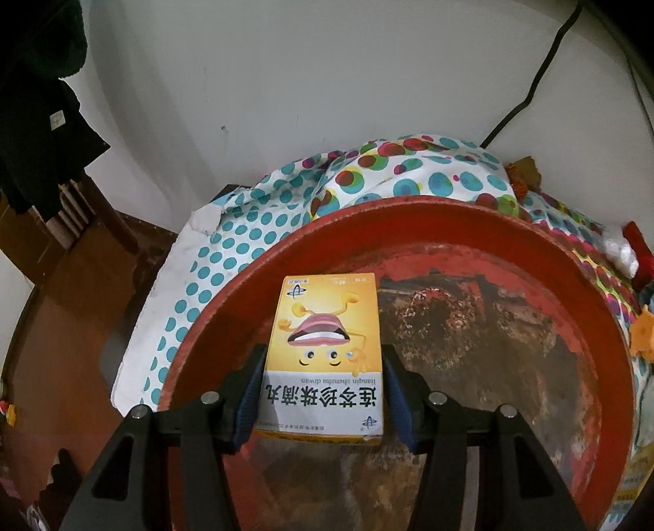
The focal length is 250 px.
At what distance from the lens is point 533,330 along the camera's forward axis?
13.4cm

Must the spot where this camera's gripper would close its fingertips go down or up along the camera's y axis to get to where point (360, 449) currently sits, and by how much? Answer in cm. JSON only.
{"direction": "down", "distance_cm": 5.6}

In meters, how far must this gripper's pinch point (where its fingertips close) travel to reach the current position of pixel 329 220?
0.076

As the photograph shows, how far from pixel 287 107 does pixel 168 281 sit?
0.347m

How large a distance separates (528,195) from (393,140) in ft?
0.582

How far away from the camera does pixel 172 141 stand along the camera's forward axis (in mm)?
476

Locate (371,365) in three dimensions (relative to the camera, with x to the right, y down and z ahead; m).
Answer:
(0.020, 0.035, 0.101)

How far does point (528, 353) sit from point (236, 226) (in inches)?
17.73

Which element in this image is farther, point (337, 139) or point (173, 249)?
point (173, 249)

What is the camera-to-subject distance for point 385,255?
0.178 metres

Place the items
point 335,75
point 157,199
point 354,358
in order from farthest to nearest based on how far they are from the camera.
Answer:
point 157,199 → point 335,75 → point 354,358

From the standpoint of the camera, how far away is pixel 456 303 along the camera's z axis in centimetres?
15.4

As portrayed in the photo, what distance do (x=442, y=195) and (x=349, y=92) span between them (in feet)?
0.659

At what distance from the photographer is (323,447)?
0.116 meters

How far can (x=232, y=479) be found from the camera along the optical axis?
105mm

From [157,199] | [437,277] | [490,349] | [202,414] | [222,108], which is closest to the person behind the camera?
[202,414]

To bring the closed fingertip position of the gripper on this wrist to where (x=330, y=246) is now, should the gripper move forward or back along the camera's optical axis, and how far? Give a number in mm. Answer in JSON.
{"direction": "forward", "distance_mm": 31}

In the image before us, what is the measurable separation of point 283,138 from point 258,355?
1.256ft

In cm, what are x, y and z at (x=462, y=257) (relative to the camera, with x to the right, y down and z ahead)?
(10.8, -1.9, 17.3)

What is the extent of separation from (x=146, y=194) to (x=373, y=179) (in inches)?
38.89

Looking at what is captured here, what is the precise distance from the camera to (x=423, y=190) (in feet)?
0.615

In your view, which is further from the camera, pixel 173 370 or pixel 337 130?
pixel 337 130

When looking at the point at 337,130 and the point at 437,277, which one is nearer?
the point at 437,277

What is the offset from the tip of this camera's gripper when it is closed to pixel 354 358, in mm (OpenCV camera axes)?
(14, -2, -27)

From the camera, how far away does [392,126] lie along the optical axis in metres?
0.276

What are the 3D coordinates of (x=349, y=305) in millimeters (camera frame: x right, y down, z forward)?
(13, 11, 121)

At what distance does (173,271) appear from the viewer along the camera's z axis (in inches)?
15.30
